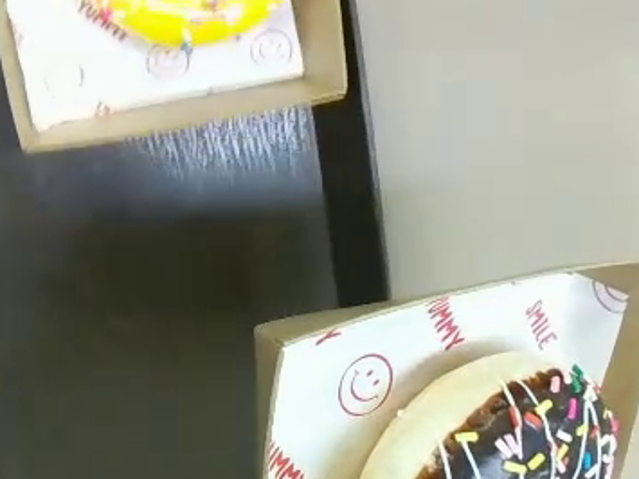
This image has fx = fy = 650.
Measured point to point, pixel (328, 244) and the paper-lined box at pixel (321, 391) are 7 inches apart.
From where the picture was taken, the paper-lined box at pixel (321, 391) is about 6 inches away.
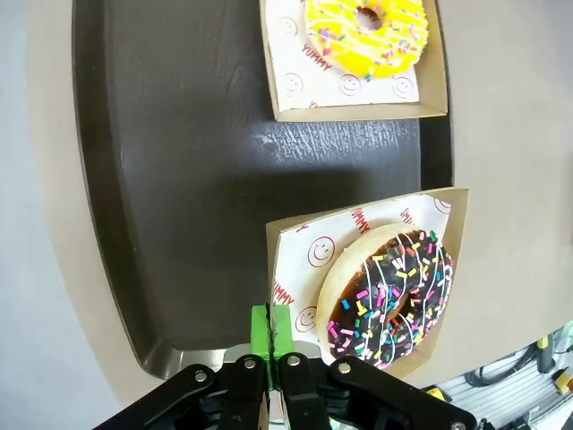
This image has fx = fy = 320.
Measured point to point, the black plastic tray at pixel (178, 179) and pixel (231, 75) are 4 inches apart.
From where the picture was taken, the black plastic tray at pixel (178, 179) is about 10 inches away.
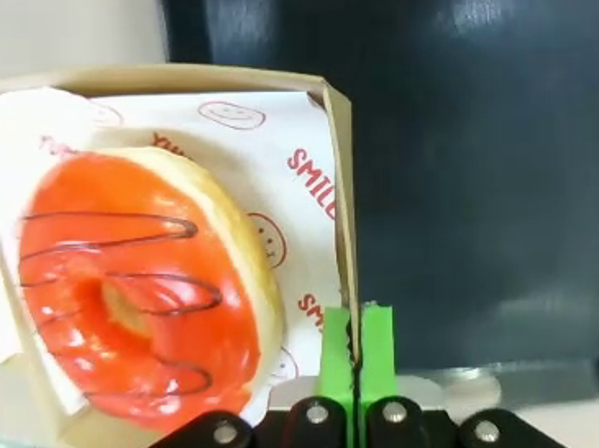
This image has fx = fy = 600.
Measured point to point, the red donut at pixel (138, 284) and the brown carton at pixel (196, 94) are 2 inches apart.
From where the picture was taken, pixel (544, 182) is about 13 inches away.
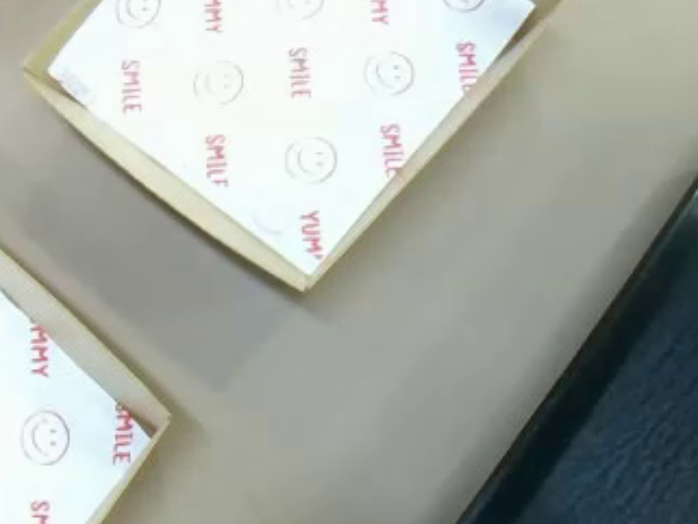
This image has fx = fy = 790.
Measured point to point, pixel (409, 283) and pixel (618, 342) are 3 inches apart.
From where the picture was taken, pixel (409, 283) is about 10 inches away.
